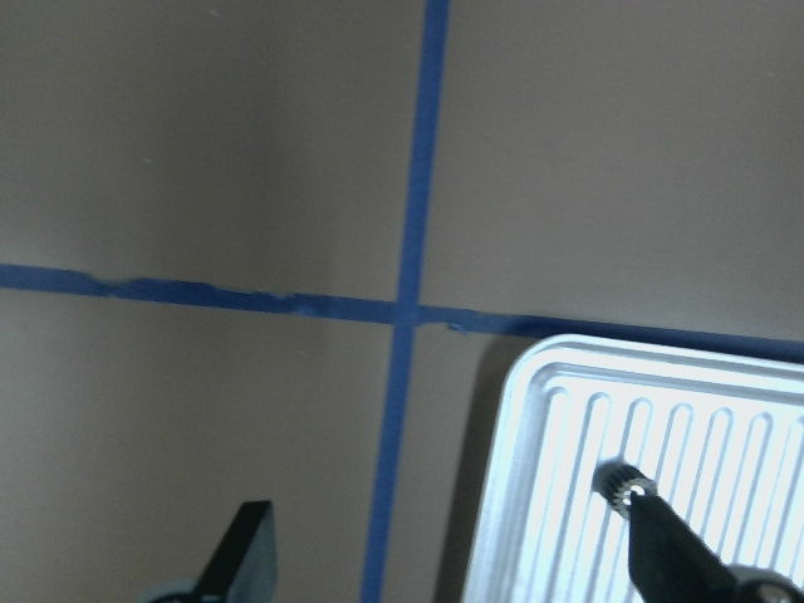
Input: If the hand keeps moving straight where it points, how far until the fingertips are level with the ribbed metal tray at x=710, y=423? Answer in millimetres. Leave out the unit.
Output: 106
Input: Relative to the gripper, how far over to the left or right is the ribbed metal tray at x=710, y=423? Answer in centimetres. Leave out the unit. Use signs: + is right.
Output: +12.8
